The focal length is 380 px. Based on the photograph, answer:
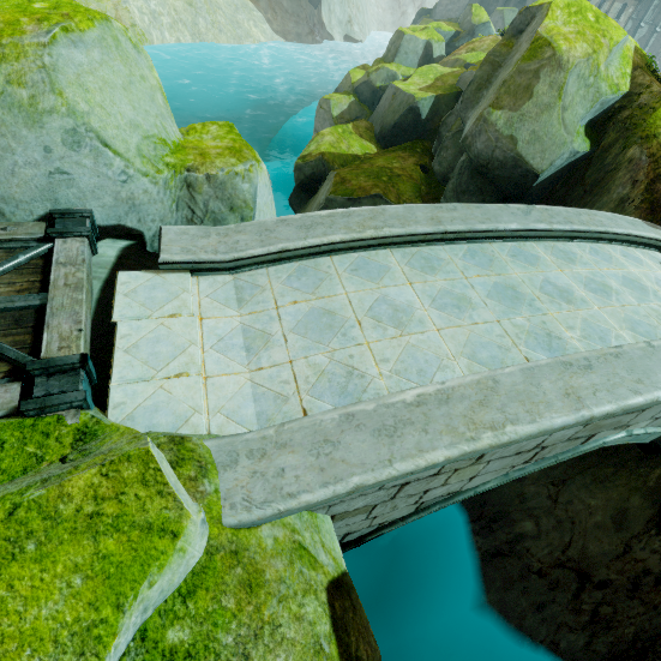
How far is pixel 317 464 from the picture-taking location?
3250mm

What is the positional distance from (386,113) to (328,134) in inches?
163

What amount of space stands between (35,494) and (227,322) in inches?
103

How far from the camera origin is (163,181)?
18.5ft

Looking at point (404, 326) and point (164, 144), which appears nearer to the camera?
point (404, 326)

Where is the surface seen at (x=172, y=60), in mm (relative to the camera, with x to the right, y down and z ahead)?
(-15076, -25896, 36542)

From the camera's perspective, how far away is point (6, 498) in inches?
91.0

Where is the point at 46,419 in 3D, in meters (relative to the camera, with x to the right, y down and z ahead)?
(-2.33, 0.72, 3.32)

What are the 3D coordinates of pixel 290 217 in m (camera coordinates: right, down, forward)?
(-0.56, -1.63, 5.48)

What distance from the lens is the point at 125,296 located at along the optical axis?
454cm

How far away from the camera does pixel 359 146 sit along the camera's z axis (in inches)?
719

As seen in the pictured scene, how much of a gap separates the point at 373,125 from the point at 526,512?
19.3 m

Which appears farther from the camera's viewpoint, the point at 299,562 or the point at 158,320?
the point at 158,320

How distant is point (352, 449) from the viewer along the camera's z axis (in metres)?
3.32

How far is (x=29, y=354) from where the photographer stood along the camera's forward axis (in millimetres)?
3868

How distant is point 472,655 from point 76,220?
41.9 ft

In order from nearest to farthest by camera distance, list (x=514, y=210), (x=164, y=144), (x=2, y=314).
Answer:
(x=2, y=314) → (x=164, y=144) → (x=514, y=210)

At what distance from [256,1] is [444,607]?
2350 inches

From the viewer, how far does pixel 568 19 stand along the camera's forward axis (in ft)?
29.4

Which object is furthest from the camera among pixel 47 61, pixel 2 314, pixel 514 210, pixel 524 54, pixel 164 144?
pixel 524 54

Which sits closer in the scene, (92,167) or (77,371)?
(77,371)

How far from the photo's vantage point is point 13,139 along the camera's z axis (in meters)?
4.49

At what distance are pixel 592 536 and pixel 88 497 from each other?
10.9m
